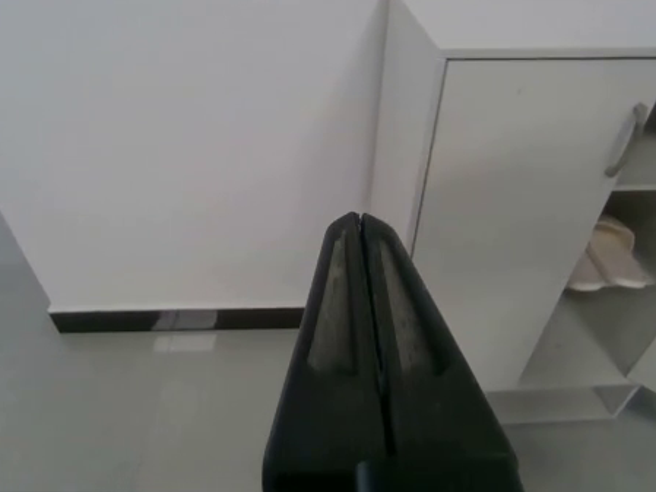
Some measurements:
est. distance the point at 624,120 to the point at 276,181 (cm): 50.4
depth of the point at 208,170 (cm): 78.4
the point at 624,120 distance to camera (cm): 48.2
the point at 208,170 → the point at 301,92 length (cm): 20.3
